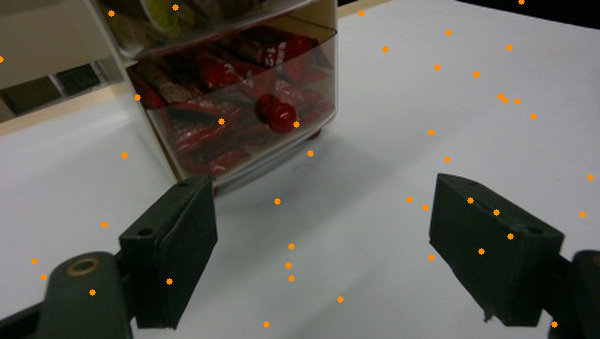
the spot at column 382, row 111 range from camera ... 265 millimeters
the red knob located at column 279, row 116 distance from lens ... 167 millimeters
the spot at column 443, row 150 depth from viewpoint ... 224 millimeters
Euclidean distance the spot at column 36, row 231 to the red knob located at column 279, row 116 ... 182 millimeters
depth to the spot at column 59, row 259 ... 185 millimeters
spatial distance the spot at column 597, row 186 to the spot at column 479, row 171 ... 66 millimeters
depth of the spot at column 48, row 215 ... 212 millimeters
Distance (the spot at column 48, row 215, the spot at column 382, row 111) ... 265 millimeters
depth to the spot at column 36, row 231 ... 202 millimeters
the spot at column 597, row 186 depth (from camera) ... 188 millimeters
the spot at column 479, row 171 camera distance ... 205 millimeters
